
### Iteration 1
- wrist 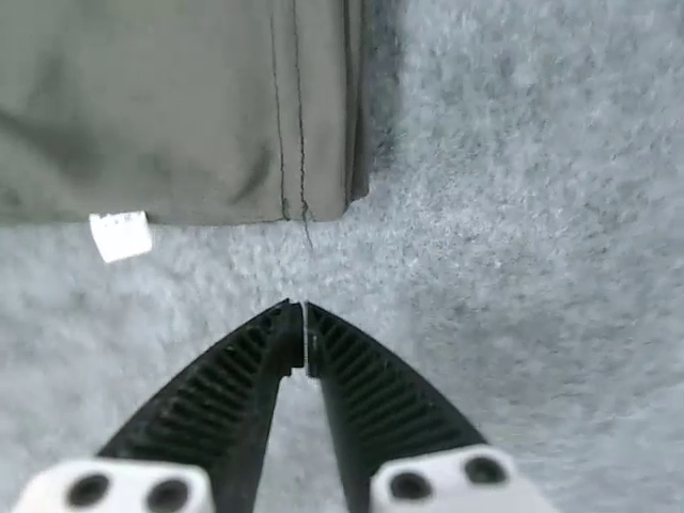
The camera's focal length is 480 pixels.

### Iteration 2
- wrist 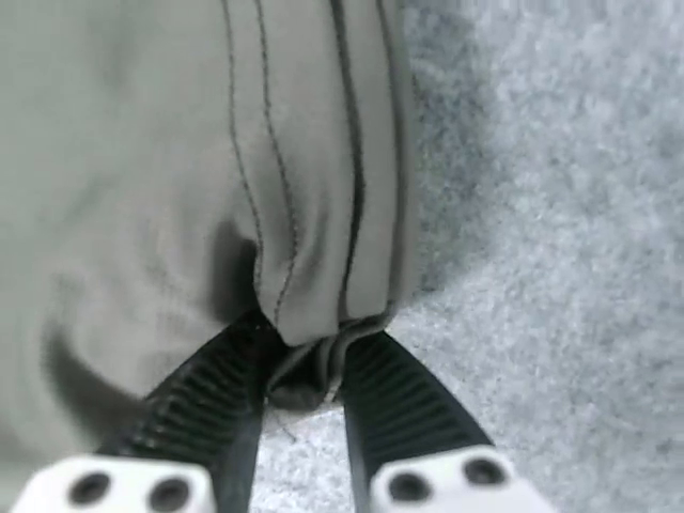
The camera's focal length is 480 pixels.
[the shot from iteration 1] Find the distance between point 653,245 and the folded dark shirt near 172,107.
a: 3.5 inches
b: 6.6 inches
b
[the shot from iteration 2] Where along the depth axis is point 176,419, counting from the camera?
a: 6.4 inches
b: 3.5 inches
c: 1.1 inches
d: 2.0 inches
b
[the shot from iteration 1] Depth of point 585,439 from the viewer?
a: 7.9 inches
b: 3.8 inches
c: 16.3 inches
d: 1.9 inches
a
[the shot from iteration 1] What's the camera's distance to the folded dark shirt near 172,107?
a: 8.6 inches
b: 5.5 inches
b
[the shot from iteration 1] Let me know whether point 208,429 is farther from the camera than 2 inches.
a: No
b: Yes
b
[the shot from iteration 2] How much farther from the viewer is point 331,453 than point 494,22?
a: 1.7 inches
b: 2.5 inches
a
